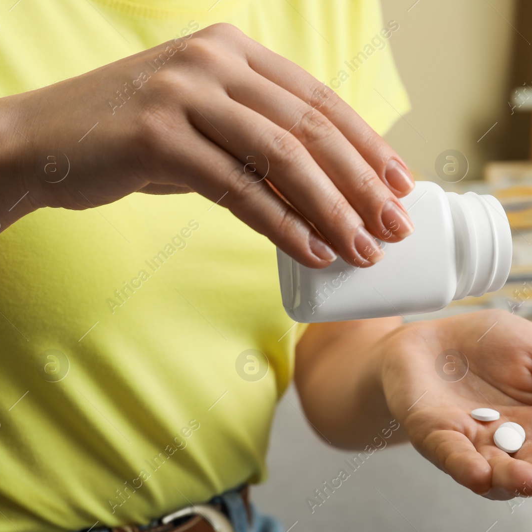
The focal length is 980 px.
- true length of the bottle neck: 0.04 m.
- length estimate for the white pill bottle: 0.09 m.
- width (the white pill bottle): 0.04 m.
